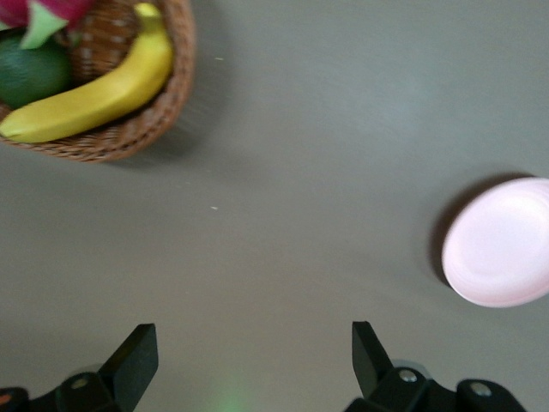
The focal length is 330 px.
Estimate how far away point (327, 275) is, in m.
0.489
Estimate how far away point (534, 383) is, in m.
0.582
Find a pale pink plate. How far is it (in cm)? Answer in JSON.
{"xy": [501, 245], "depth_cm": 46.9}
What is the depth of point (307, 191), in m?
0.441
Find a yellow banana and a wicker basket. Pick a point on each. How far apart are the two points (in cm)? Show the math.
Yellow banana: pixel (95, 95), depth ~ 33.5 cm
Wicker basket: pixel (176, 95), depth ~ 32.7 cm
Gap across the image ~ 8.5 cm
Depth gap = 33.5 - 32.7 = 0.8 cm
Distance = sqrt(gap across the image**2 + depth gap**2) = sqrt(8.5**2 + 0.8**2) = 8.5 cm
